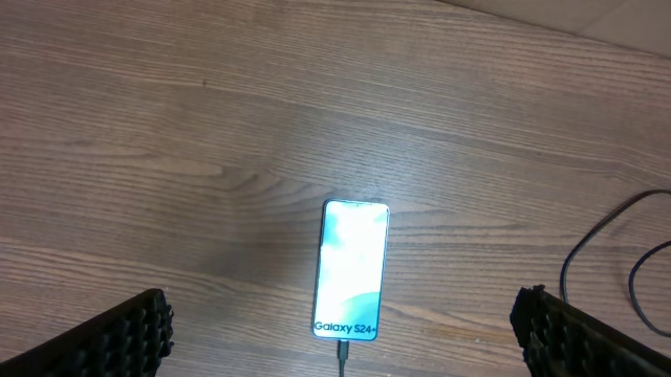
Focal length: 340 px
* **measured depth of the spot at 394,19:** 41.6 cm
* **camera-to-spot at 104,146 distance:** 37.8 cm
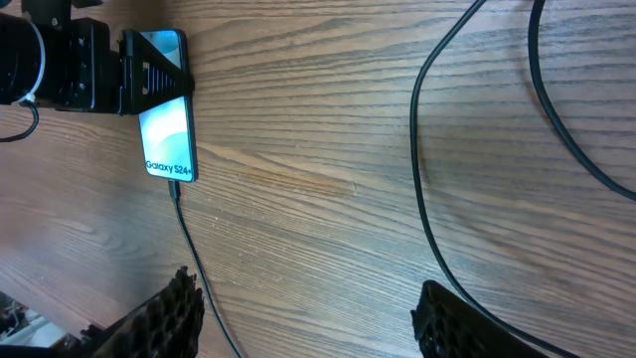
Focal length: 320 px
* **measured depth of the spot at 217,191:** 35.1 cm
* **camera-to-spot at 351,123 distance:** 26.6 cm
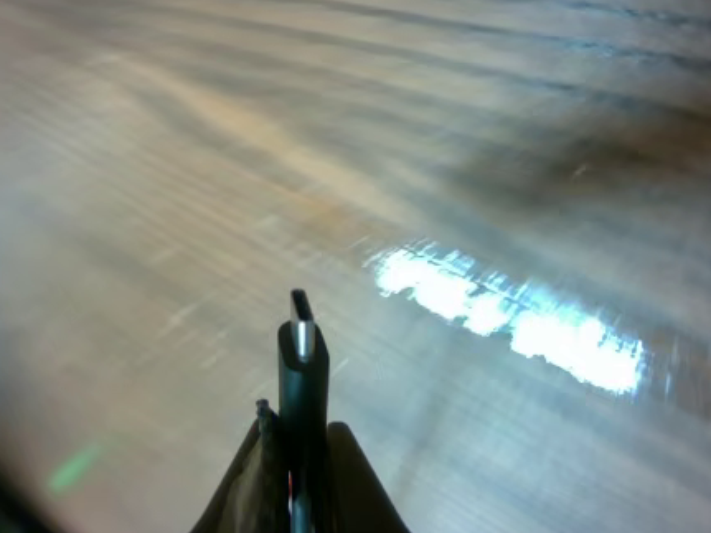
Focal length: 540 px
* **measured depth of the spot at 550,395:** 13.1 cm
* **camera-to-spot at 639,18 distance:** 9.0 cm
